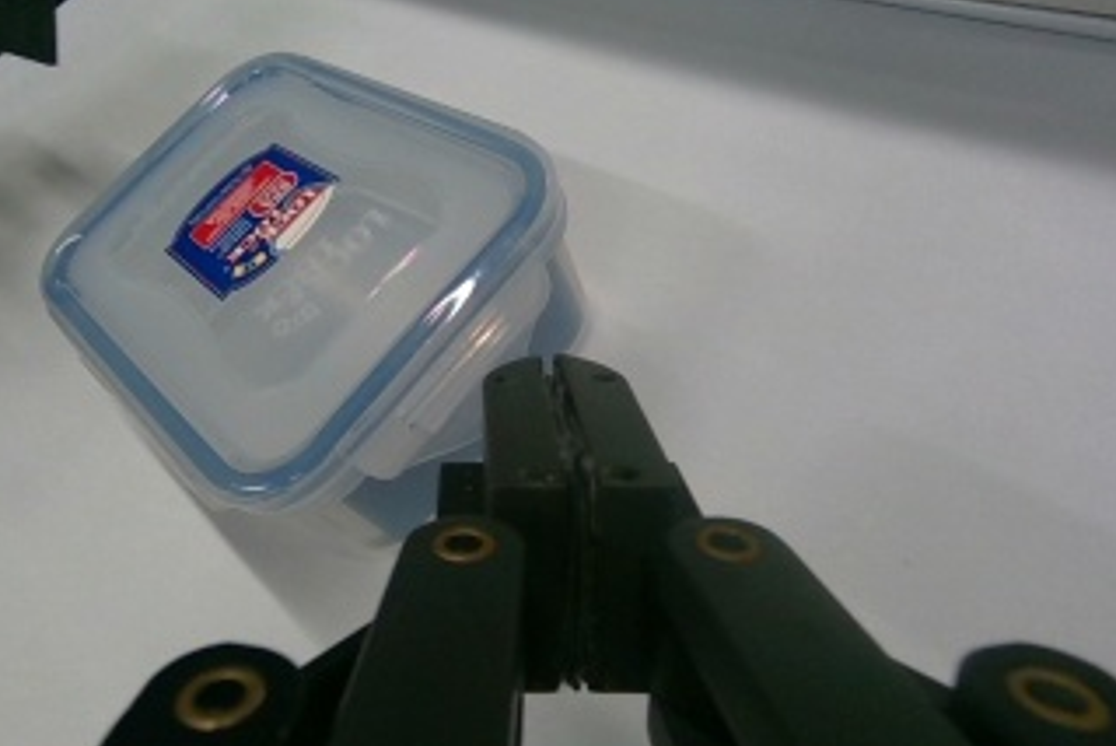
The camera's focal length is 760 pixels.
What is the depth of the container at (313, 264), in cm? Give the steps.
Physical size ≈ 9.4 cm
Edge pixels: (154, 443), (492, 122)
Apparent size = √((492 - 154)² + (443 - 122)²) = 466 px
Distance from the camera = focal length · physical size / apparent size = 760 · 9.4 / 466 = 15.3 cm
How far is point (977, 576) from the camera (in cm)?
13.0
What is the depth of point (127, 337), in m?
0.168
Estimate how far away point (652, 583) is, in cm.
7.5
